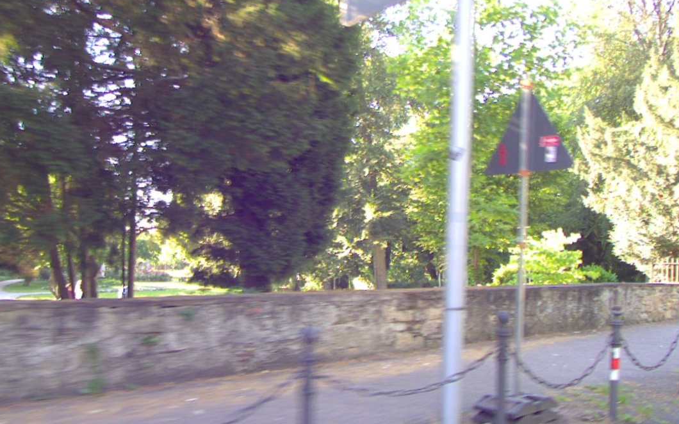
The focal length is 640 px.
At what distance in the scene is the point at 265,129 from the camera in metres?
7.80

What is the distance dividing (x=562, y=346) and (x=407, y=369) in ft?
11.3

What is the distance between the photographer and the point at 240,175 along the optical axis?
10165 mm

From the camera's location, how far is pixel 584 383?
7753 mm

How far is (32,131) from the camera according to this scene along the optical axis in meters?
6.61

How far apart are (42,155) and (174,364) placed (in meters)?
2.72

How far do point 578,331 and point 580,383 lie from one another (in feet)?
17.2

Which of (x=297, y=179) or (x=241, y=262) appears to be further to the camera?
(x=241, y=262)

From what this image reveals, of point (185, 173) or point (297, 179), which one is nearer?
point (185, 173)

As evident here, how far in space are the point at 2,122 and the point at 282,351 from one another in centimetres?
405

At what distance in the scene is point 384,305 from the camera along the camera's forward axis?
9.03 meters

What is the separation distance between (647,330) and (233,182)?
343 inches

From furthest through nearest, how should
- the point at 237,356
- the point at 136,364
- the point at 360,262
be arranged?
1. the point at 360,262
2. the point at 237,356
3. the point at 136,364

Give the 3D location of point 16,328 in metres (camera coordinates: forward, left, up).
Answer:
(5.27, 2.89, -0.99)

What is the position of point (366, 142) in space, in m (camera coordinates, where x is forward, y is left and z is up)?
(33.42, -1.25, 3.36)

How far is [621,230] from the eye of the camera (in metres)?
23.6

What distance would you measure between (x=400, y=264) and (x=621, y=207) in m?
35.7

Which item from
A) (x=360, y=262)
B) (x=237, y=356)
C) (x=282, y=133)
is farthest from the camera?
(x=360, y=262)

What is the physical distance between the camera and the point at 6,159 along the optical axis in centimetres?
679

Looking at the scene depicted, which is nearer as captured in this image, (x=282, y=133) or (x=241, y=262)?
(x=282, y=133)

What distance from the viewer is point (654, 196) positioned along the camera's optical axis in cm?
2226

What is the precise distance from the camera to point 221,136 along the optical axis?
805 centimetres

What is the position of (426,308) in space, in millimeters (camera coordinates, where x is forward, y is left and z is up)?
(9659, -1250, -1372)
